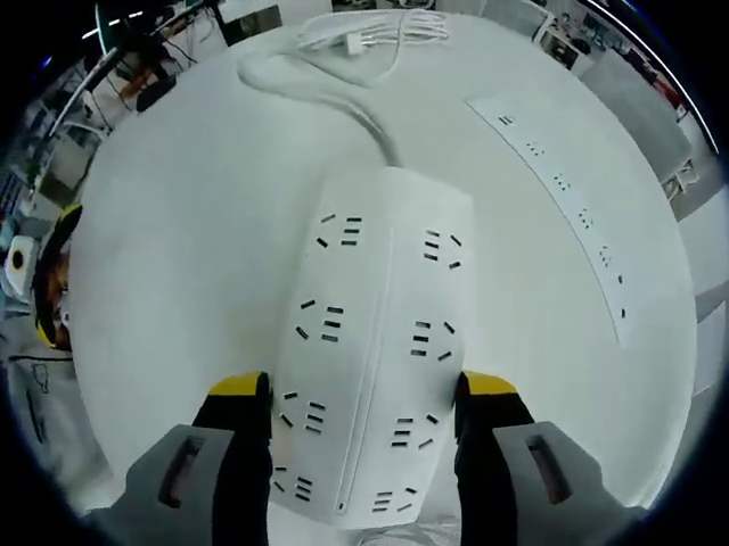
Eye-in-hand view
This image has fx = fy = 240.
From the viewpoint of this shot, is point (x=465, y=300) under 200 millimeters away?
Yes
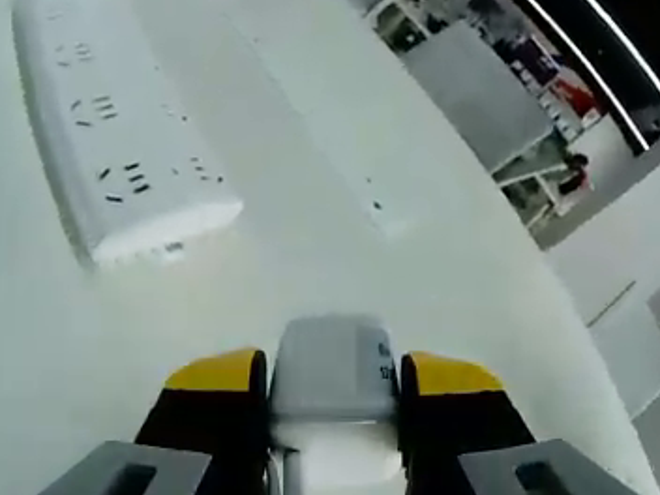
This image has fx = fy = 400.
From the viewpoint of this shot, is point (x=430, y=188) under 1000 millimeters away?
Yes
